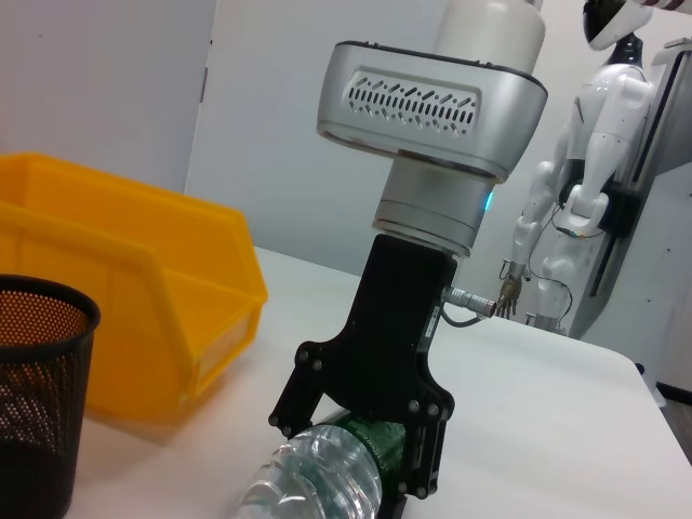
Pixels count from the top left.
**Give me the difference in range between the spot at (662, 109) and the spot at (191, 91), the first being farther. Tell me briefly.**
That's about 105.8 centimeters.

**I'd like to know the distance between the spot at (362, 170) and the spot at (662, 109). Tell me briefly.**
It comes to 136.3 centimeters.

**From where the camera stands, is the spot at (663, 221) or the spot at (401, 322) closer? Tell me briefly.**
I'd say the spot at (401, 322).

